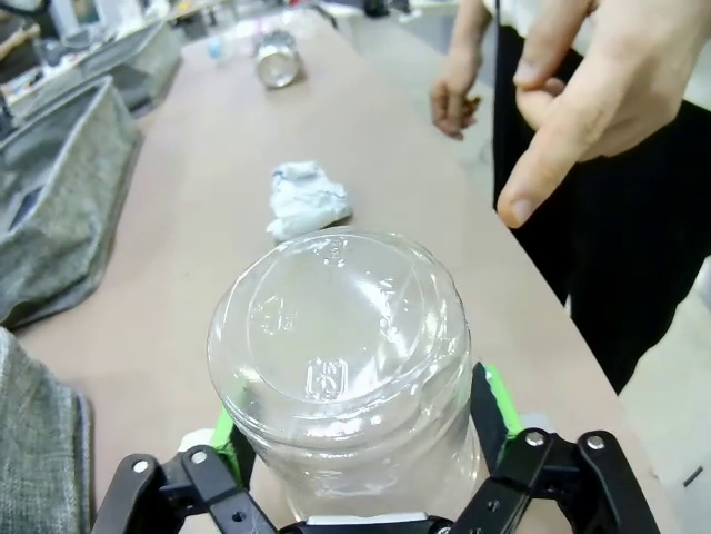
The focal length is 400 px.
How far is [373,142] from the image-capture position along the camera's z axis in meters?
0.32

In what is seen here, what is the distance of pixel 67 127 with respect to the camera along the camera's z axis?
39.7cm

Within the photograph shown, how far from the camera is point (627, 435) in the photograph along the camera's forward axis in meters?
0.14

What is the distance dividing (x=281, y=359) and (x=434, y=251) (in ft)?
0.50

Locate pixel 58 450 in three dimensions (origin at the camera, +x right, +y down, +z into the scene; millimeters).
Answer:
(-152, 89, 156)

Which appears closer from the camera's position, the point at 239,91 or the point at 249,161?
the point at 249,161

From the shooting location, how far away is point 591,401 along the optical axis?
16.1 centimetres

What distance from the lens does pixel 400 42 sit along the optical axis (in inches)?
106.04

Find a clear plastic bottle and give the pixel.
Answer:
[346, 361]

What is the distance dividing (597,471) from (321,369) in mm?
72

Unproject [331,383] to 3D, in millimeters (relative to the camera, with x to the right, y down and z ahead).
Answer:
(-5, 26, 96)

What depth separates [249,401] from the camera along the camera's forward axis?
97 mm

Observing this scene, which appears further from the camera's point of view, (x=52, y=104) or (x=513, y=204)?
(x=52, y=104)

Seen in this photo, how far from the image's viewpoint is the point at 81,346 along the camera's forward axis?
231 millimetres

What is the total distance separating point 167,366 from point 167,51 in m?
0.58

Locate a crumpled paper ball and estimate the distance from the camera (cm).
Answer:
(306, 199), 24.5 cm

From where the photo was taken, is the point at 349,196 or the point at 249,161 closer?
the point at 349,196

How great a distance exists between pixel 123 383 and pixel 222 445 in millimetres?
148

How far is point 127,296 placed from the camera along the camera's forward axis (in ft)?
0.83
